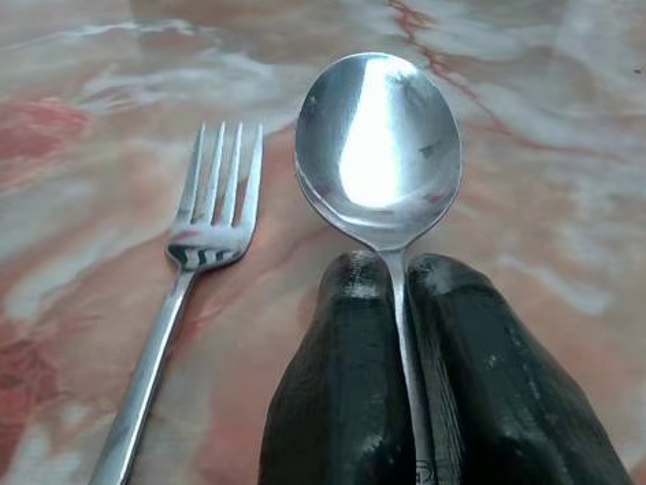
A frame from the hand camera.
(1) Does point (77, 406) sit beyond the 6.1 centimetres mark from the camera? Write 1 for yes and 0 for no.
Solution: 1
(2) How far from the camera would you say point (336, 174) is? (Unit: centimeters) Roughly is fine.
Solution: 13 centimetres
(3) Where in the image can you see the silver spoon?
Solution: (377, 148)
